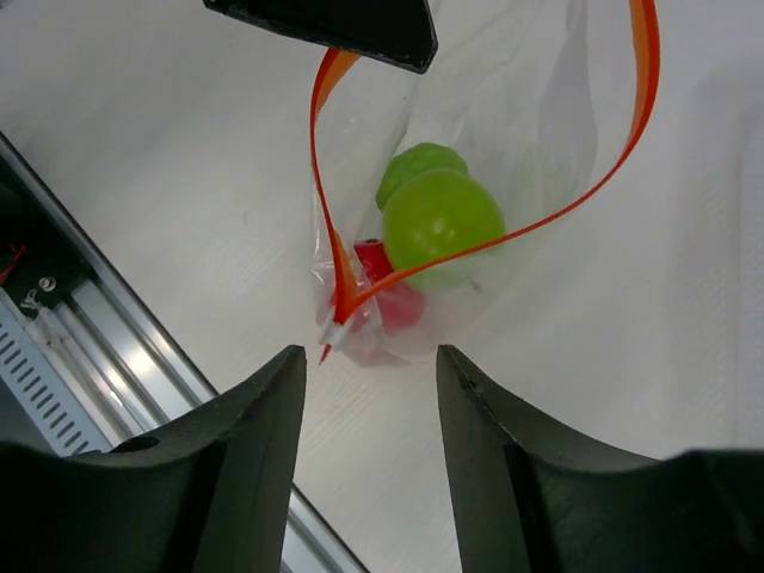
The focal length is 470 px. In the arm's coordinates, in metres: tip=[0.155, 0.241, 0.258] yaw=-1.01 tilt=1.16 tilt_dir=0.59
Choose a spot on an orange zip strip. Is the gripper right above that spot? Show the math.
Orange zip strip: pixel (336, 65)
Spot straight below the gripper: (390, 398)
Gap right in the image ≈ -0.014 m
Gap up in the image ≈ 0.108 m
Image right, in the arm's axes = (cos(yaw), sin(yaw)) = (cos(-1.01), sin(-1.01)) = (0.532, -0.847)
Image up, in the arm's axes = (-sin(yaw), cos(yaw)) = (0.847, 0.532)
Move = gap right × image right + gap up × image up = -0.014 × (0.532, -0.847) + 0.108 × (0.847, 0.532) = (0.084, 0.069) m
Target = tip + move = (0.155, 0.241) + (0.084, 0.069) = (0.239, 0.310) m
Distance to move = √(0.084² + 0.069²) = 0.109 m
Lined up (within 0.02 m)? 0.109 ≥ 0.02, so no
